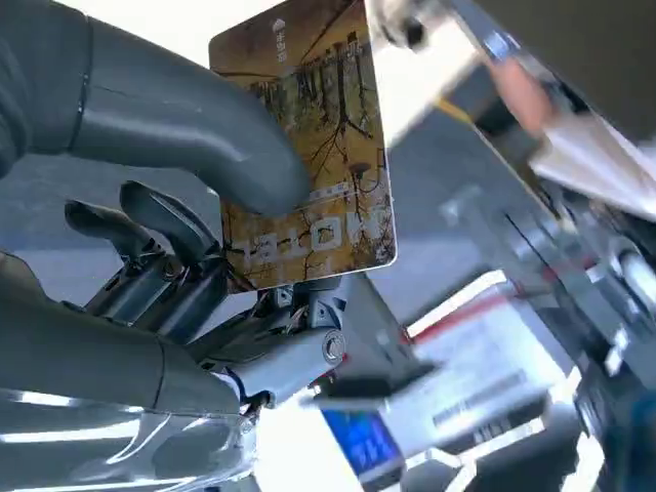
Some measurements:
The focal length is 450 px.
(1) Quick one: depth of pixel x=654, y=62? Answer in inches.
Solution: 8.6 inches
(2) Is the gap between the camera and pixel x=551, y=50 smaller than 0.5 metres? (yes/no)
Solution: yes
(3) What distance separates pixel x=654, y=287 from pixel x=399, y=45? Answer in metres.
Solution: 1.720 metres
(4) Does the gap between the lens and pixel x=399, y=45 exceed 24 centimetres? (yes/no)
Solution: yes
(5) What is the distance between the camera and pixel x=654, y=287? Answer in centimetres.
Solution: 169.9 centimetres
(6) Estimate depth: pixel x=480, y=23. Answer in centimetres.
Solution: 47.1 centimetres
